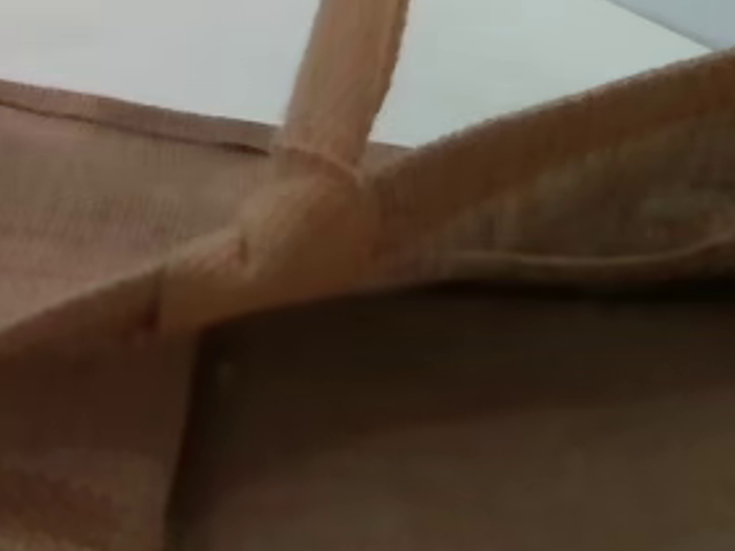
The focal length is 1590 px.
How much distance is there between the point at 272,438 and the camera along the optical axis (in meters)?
0.333

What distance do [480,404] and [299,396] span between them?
0.129ft

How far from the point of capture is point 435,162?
0.258m

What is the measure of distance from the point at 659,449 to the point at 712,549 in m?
0.037

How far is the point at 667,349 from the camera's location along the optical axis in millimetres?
369

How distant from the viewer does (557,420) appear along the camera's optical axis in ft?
1.113

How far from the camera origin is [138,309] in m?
0.259

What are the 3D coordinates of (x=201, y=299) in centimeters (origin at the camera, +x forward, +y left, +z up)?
(25.8, 2.6, -0.4)

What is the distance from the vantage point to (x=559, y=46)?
647 mm

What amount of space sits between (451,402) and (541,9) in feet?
1.273

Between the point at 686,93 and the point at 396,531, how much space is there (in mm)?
101

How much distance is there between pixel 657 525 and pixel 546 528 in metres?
0.021

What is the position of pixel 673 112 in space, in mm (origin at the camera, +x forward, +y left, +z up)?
(262, -51, 27)

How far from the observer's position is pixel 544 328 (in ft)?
1.247

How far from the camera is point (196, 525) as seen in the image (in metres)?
0.304

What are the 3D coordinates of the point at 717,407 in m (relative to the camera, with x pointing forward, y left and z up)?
(0.344, -0.077, -0.029)

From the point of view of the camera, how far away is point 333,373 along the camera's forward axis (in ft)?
1.181
